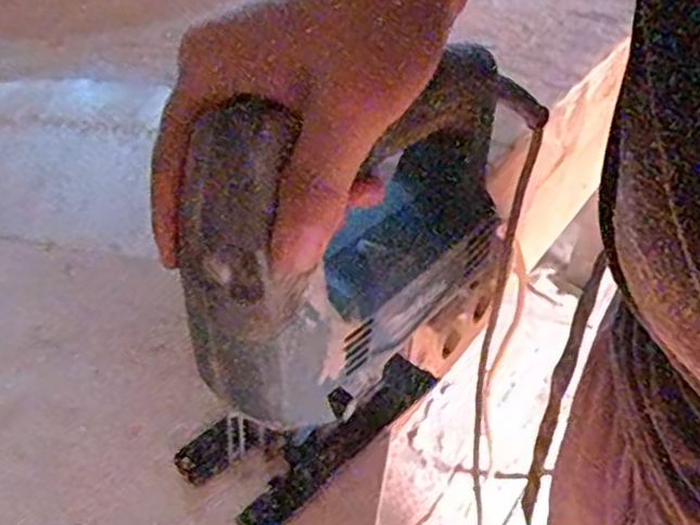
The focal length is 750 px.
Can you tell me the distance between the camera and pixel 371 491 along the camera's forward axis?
37.6cm

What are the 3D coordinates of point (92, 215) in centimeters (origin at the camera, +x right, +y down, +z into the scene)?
(-18.0, -3.3, 54.1)

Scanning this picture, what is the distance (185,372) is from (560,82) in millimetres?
492

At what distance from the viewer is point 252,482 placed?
1.248 ft

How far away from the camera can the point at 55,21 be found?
840 millimetres

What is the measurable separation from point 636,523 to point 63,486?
1.119 feet

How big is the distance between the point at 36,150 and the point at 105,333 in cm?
21.2

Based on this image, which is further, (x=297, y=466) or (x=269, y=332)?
(x=297, y=466)

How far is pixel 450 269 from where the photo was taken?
1.271 ft

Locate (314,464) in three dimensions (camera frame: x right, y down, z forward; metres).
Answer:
(-0.018, 0.103, 0.384)

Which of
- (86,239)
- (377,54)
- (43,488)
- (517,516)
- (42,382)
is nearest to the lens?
(377,54)

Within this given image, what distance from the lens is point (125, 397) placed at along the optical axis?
423 millimetres

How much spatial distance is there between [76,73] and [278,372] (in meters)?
0.507

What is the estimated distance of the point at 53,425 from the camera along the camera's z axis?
0.408 m

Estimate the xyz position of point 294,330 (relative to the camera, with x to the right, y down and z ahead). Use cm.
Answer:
(-2.2, 2.8, 30.6)

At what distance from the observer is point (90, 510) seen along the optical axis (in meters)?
0.371

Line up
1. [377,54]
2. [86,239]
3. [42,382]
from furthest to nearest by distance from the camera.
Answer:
1. [86,239]
2. [42,382]
3. [377,54]

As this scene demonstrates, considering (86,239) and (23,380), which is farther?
(86,239)

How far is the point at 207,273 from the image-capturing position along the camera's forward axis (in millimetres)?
293

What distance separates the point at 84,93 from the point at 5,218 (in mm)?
187

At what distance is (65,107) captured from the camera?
651 millimetres

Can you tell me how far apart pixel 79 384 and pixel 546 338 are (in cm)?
132.3
